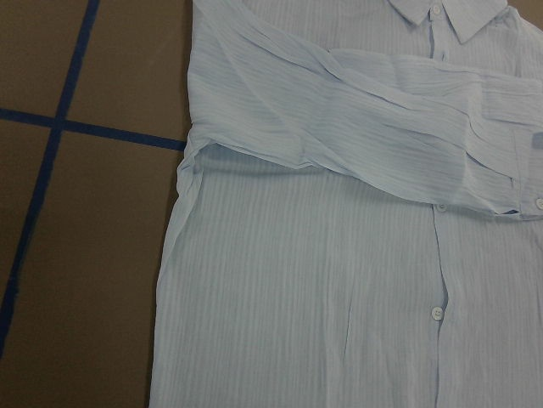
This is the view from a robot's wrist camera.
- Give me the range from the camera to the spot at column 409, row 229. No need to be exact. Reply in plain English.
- It's roughly 398 mm from the lens.
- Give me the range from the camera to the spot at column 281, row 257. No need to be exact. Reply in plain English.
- It's roughly 360 mm from the lens.
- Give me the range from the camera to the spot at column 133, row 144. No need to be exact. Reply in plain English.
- It's roughly 356 mm from the lens.
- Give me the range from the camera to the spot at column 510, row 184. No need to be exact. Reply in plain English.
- It's roughly 439 mm from the lens.
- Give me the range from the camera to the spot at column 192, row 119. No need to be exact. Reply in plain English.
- It's roughly 369 mm from the lens.
